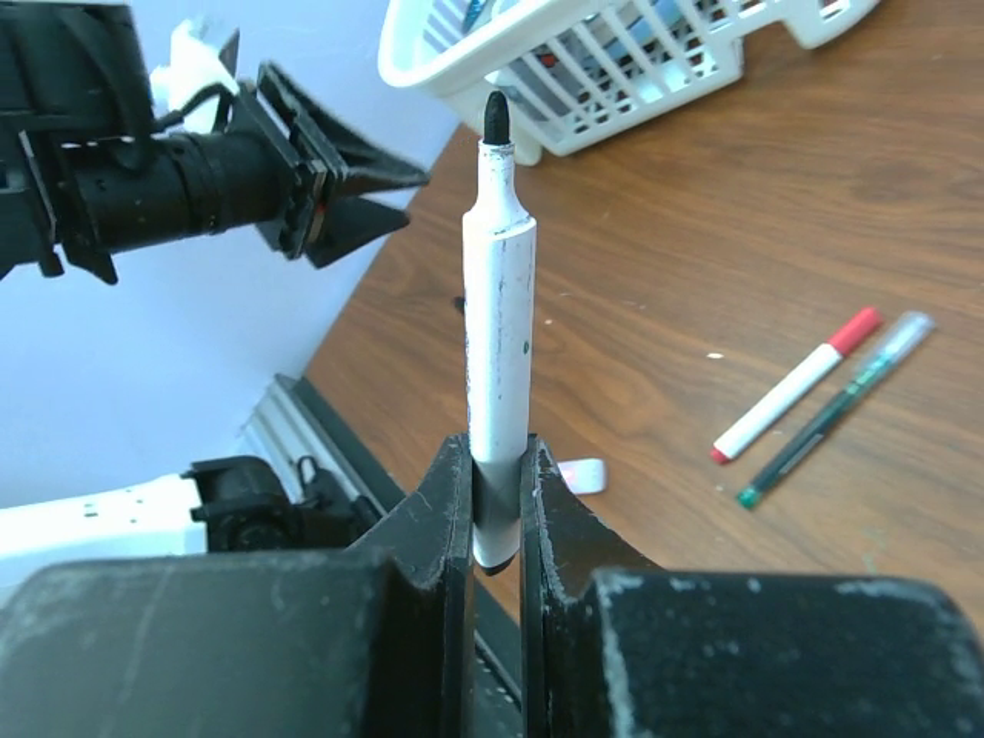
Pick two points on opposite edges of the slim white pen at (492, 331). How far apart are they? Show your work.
Real size ≈ 1.2 cm
Opposite edges: (466, 331), (531, 331)
Apparent size = 531 − 466 = 65 px
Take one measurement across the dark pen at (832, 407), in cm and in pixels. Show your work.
Real size ≈ 14.1 cm
Opposite edges: (738, 501), (924, 316)
Apparent size = √((924 − 738)² + (501 − 316)²) = 262 px
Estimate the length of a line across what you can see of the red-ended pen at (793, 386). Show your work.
Real size ≈ 12.4 cm
Opposite edges: (714, 459), (876, 311)
Apparent size = √((876 − 714)² + (459 − 311)²) = 219 px
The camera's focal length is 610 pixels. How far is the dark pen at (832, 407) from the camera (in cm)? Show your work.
Depth = focal length × real size ÷ apparent size = 610 × 14.1 ÷ 262 = 32.8 cm
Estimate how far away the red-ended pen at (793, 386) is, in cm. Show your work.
Depth = focal length × real size ÷ apparent size = 610 × 12.4 ÷ 219 = 34.5 cm
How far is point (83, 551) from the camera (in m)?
0.38
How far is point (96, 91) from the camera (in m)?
0.28
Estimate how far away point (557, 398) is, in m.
0.47
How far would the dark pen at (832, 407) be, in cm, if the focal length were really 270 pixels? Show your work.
Depth = focal length × real size ÷ apparent size = 270 × 14.1 ÷ 262 = 14.5 cm
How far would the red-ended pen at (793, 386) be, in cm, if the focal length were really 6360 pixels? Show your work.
Depth = focal length × real size ÷ apparent size = 6360 × 12.4 ÷ 219 = 360.1 cm
